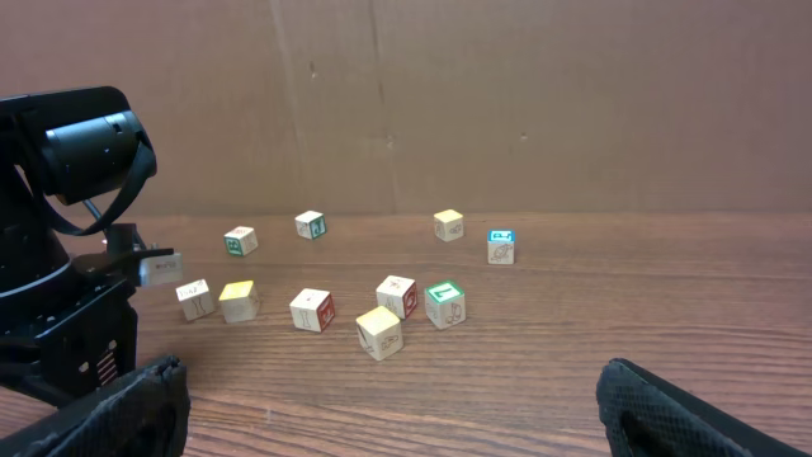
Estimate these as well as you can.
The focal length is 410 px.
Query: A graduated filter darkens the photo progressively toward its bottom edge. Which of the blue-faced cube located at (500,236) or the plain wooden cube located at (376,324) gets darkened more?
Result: The plain wooden cube
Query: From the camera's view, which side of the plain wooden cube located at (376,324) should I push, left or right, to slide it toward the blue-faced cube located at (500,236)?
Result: Left
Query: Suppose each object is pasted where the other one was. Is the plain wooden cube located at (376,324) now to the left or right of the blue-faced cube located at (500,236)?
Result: Right
